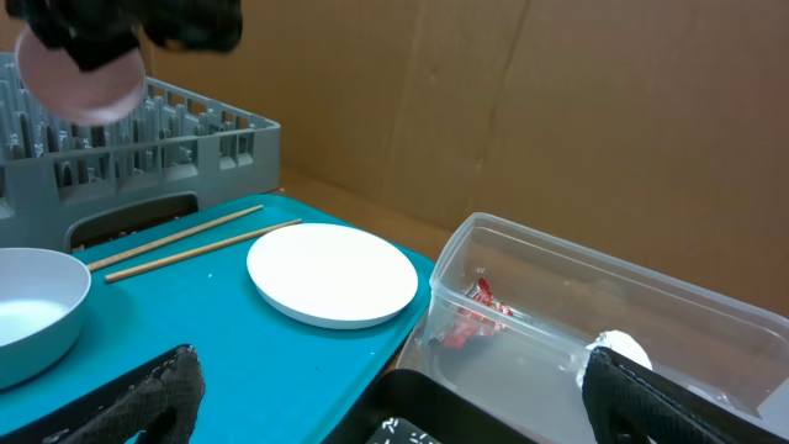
For alignment with the smaller dish at (44, 278), would you move the gripper left or right? Answer: left
Please say distance from gripper finger tip until the white plate at (333, 275). No need to be exact. Answer: 36 centimeters
What is the depth value of the smaller dish at (44, 278)? No need to be exact. Answer: 32 centimeters
